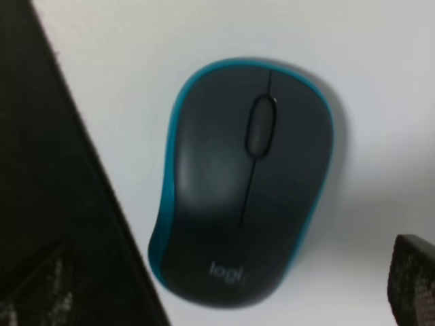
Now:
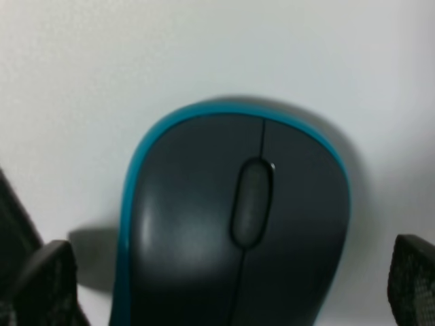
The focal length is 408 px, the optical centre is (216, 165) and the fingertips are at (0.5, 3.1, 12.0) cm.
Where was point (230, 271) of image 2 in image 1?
[244, 176]
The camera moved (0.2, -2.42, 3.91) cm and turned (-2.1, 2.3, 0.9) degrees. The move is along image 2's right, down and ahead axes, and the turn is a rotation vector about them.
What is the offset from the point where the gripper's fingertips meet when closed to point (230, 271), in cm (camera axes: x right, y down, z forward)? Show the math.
Match in image 1: (244, 176)
Lens distortion: small
Without the rotation = (244, 176) rotated by (2.1, -2.3, -0.9) degrees = (228, 161)
Shift in y = 161 - 271 = -110 px
Pixels from centre = 161 - 165 = -4 px
Depth = (focal length * move down - pixels from centre * move ahead) / shift = (408 * (-2.42) - (-4) * 3.91) / (-110) = (-987.36 - (-15.64)) / (-110) = -971.72 / (-110) = 8.8 cm
Right of the camera = (x - centre x) * depth / focal length = (230 - 216) * 8.8 / 408 = 0.3 cm
Down from the camera = (y - centre y) * depth / focal length = (271 - 165) * 8.8 / 408 = 2.3 cm
From the fingertips = (right, down, depth) - fingertips = (0.3, 2.3, 8.8) - (0.5, 3.1, 12.0) = (-0.2, -0.8, -3.2) cm
Between the fingers? no
